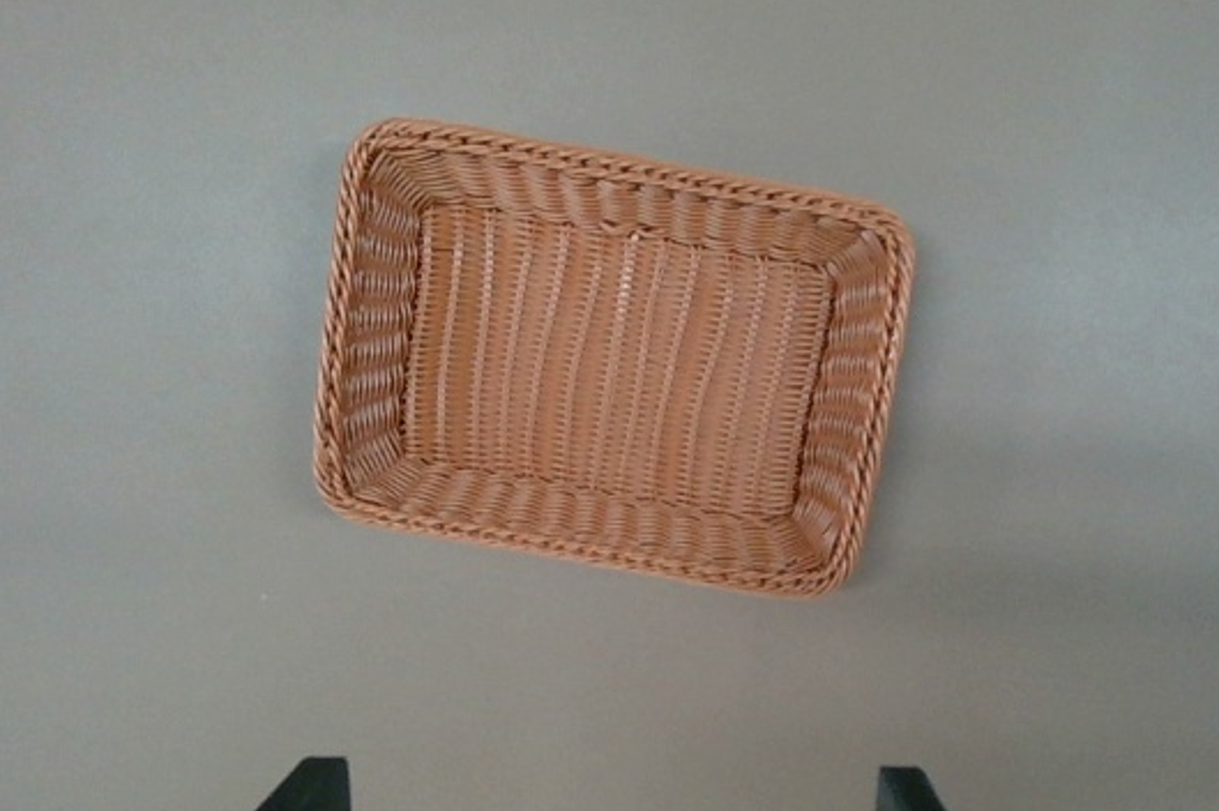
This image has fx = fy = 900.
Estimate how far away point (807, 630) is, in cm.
62.8
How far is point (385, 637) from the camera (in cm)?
63.0
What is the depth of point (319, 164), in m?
0.581
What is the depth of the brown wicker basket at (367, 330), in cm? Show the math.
Physical span ≈ 34.5 cm
Opposite edges: (327, 308), (889, 410)
Span in pixels = √((889 - 327)² + (410 - 308)²) = 571 px
Depth = focal length × physical span / span in pixels = 900 × 34.5 / 571 = 54.4 cm
